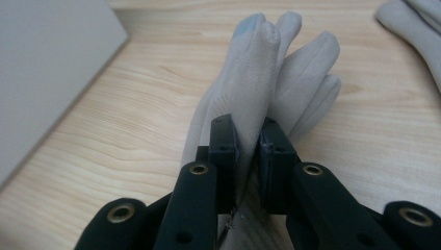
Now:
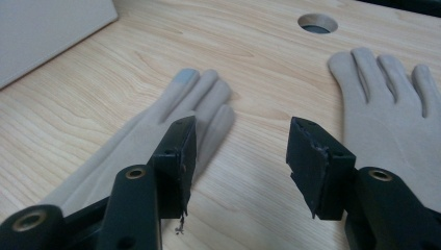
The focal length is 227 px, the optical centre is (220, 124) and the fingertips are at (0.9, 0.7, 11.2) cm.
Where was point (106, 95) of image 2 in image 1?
[148, 119]
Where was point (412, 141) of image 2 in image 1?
out of view
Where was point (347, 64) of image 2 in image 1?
[403, 11]
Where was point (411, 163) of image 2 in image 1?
out of view
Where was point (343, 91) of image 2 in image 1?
[413, 41]
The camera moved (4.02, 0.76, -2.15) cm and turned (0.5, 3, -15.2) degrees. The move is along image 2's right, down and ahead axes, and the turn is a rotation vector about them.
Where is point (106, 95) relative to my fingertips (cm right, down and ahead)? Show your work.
Match in image 1: (148, 119)
Lens distortion: small
Corrected for the turn = (148, 119) rotated by (-0.5, -3, 15.2) degrees = (139, 100)
Shift in x = 139 - 106 = 33 px
Pixels from centre = 139 - 220 = -81 px
Depth = (focal length * move right - pixels from centre * move ahead) / shift = (227 * 4.02 - (-81) * (-2.15)) / 33 = (912.54 - 174.15) / 33 = 738.39 / 33 = 22.4 cm
Right of the camera = (x - centre x) * depth / focal length = (106 - 220) * 22.4 / 227 = -11.2 cm
Down from the camera = (y - centre y) * depth / focal length = (95 - 124) * 22.4 / 227 = -2.9 cm
From the fingertips = (right, down, depth) - fingertips = (-11.2, -2.9, 22.4) - (0.9, 0.7, 11.2) = (-12.1, -3.6, 11.2) cm
If I closed now, would that point be between the fingertips? no
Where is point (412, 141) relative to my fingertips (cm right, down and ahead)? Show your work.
Match in image 1: out of view, so can't triangulate
Depth by eye ≈ 16.4 cm
Right of the camera ≈ 14.1 cm
Down from the camera ≈ 1.2 cm
From the fingertips = (right, down, depth) - fingertips = (14.1, 1.2, 16.4) - (0.9, 0.7, 11.2) = (13.2, 0.5, 5.2) cm
If I closed now, would that point be between the fingertips? no
